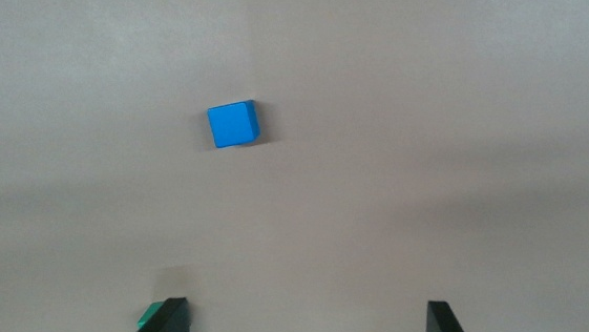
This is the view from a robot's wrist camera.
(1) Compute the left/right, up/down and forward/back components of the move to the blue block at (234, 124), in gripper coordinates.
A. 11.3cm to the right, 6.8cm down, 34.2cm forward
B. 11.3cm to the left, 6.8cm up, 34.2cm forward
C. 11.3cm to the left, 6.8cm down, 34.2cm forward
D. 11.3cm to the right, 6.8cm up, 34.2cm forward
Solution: B
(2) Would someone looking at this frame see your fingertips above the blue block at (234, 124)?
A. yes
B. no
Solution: B
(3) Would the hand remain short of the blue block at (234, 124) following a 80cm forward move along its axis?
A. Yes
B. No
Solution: B
